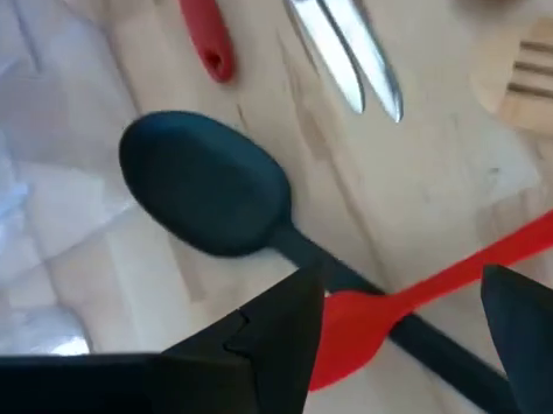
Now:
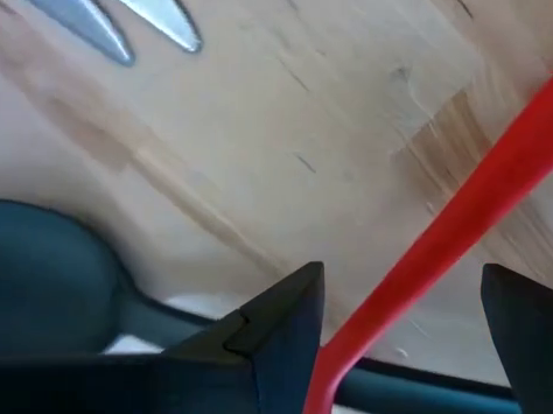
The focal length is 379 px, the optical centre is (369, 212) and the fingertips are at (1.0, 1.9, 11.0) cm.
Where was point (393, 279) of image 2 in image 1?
[446, 274]
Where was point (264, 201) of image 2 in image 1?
[391, 207]
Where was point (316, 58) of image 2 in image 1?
[455, 149]
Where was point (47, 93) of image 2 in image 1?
[307, 109]
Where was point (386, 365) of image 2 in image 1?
[428, 327]
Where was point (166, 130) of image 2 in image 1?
[358, 151]
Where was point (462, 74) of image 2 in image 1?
[528, 183]
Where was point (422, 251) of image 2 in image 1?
[469, 265]
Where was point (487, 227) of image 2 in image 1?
[514, 259]
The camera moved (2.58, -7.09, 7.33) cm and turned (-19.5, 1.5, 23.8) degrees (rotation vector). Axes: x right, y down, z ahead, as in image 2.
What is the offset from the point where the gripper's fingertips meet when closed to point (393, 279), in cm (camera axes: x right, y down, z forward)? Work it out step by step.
Same point in image 1: (446, 274)
Lens distortion: small
Without the rotation = (446, 274) rotated by (19.5, -1.5, -23.8) degrees = (429, 112)
Shift in y = 112 - 279 = -167 px
Pixels from centre = 112 - 212 = -100 px
Depth = (focal length * move down - pixels from centre * move ahead) / shift = (379 * (-7.09) - (-100) * 7.33) / (-167) = (-2687.11 - (-733)) / (-167) = -1954.11 / (-167) = 11.7 cm
Right of the camera = (x - centre x) * depth / focal length = (393 - 369) * 11.7 / 379 = 0.7 cm
Down from the camera = (y - centre y) * depth / focal length = (279 - 212) * 11.7 / 379 = 2.1 cm
Offset = (right, down, depth) - fingertips = (0.7, 2.1, 11.7) - (1.0, 1.9, 11.0) = (-0.3, 0.2, 0.7) cm
Is that point where the fingertips would close? maybe
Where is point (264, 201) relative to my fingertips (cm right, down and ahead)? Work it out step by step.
Same point in image 1: (391, 207)
Lens distortion: small
Without the rotation = (391, 207) rotated by (19.5, -1.5, -23.8) degrees = (350, 69)
Shift in y = 69 - 201 = -132 px
Pixels from centre = 69 - 212 = -143 px
Depth = (focal length * move down - pixels from centre * move ahead) / shift = (379 * (-7.09) - (-143) * 7.33) / (-132) = (-2687.11 - (-1048.19)) / (-132) = -1638.92 / (-132) = 12.4 cm
Right of the camera = (x - centre x) * depth / focal length = (264 - 369) * 12.4 / 379 = -3.4 cm
Down from the camera = (y - centre y) * depth / focal length = (201 - 212) * 12.4 / 379 = -0.4 cm
Offset = (right, down, depth) - fingertips = (-3.4, -0.4, 12.4) - (1.0, 1.9, 11.0) = (-4.4, -2.3, 1.4) cm
Is that point where the fingertips would close? no
